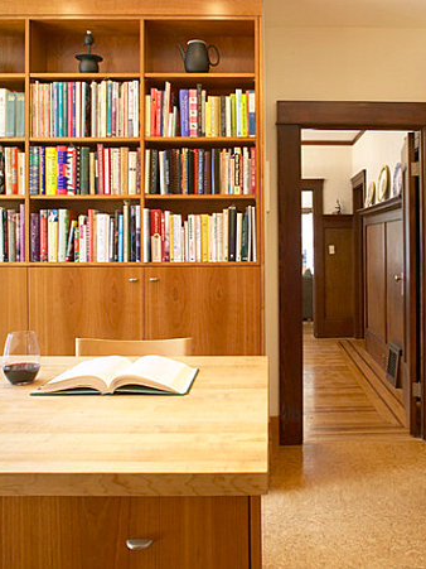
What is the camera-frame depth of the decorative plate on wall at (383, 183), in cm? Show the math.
Edge pixels: (384, 165), (382, 201)
Actual size across the line of sight ~ 38.0 cm
Apparent size = sqrt((384 - 382)**2 + (201 - 165)**2) = 36 px
Focal length ~ 520 px
Distance = focal length * actual size / apparent size = 520 * 38.0 / 36 = 548.9 cm
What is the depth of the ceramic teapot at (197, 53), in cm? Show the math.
Edge pixels: (180, 55), (220, 55)
Actual size across the line of sight ~ 22.0 cm
Apparent size = 220 - 180 = 40 px
Distance = focal length * actual size / apparent size = 520 * 22.0 / 40 = 286.0 cm
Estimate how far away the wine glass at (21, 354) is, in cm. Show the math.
Edge pixels: (21, 330), (21, 385)
Actual size across the line of sight ~ 14.7 cm
Apparent size = 385 - 330 = 55 px
Distance = focal length * actual size / apparent size = 520 * 14.7 / 55 = 139.0 cm
